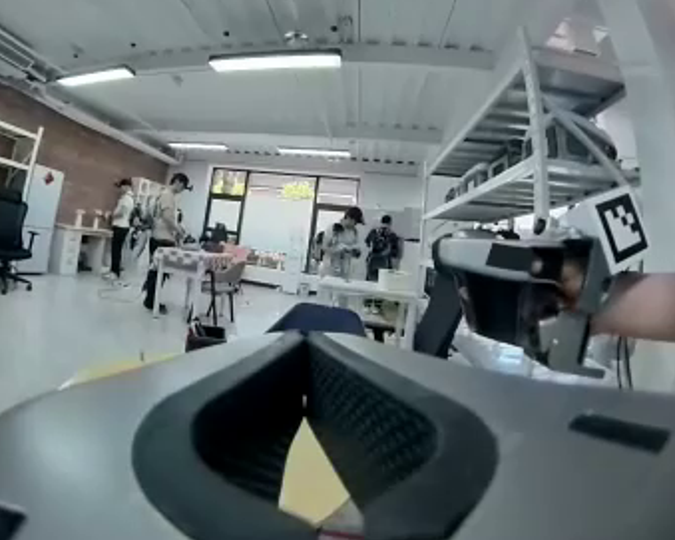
Q: How far is the spot at pixel (68, 196) from me, looking through this camera? (Unit: meters) Format: JSON
A: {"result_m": 3.94}
Q: Find the distance between the spot at pixel (68, 196) and the spot at pixel (339, 26). (Unit: meters) Format: JSON
A: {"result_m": 5.19}
Q: Which one is more in the foreground, the spot at pixel (528, 74) or the spot at pixel (76, 8)? Format: JSON
A: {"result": "spot at pixel (528, 74)"}
Q: Distance of the spot at pixel (126, 10) from the lens? (Unit: meters) Format: JSON
A: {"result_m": 1.69}
Q: Depth of the spot at pixel (118, 72) from the viewer? (Unit: meters) Format: JSON
A: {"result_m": 2.22}
